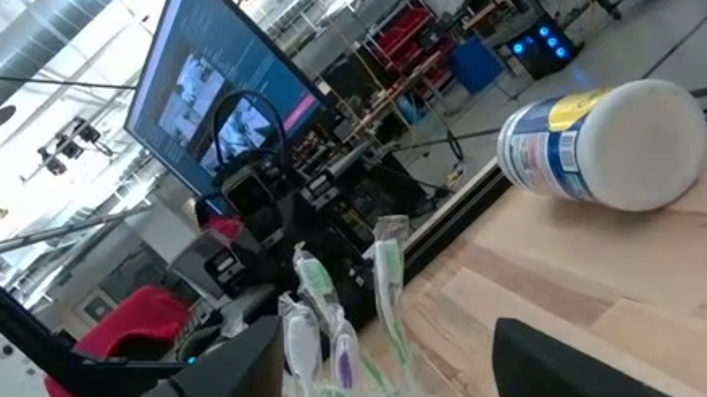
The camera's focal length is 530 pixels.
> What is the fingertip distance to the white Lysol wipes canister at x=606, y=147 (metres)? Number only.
0.394
